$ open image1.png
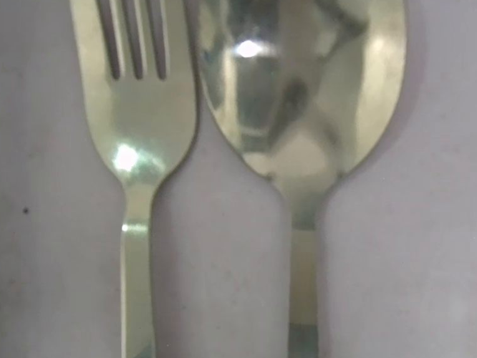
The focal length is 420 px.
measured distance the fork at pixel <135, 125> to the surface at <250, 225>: 3.0 centimeters.
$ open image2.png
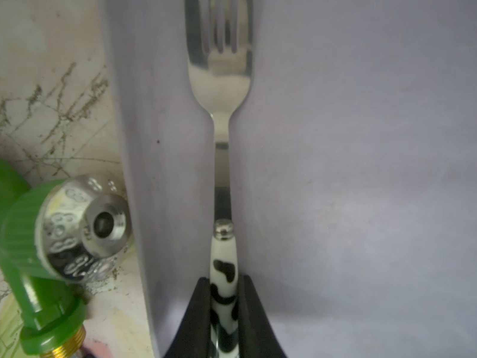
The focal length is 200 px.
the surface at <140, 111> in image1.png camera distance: 9.3 centimeters.
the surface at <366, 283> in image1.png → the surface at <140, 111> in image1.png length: 5.8 centimeters.
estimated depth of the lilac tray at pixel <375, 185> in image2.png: 8.2 centimeters.
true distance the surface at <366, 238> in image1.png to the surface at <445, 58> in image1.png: 3.7 centimeters.
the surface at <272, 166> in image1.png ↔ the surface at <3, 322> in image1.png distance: 6.9 centimeters.
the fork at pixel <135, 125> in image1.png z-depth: 9.3 centimeters.
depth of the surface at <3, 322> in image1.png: 10.0 centimeters.
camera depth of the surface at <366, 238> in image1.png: 8.5 centimeters.
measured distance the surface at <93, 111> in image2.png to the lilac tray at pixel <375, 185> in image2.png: 12.3 centimeters.
